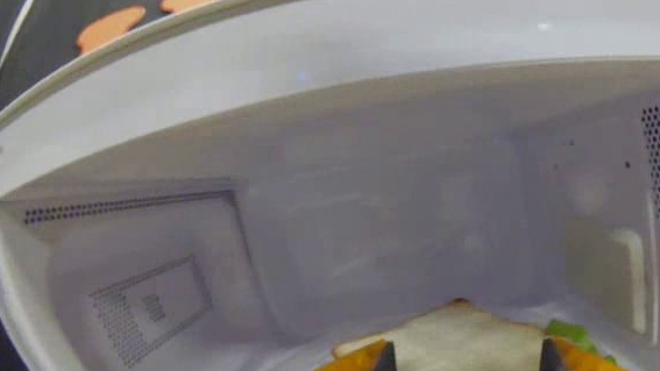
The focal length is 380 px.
Relative to the camera, point (x=177, y=61) sits at a depth of 86 millimeters.
In the comparison between point (x=590, y=209) and point (x=558, y=30), the closer to the camera is point (x=558, y=30).
Point (x=608, y=229) sits 169 millimeters from the camera.
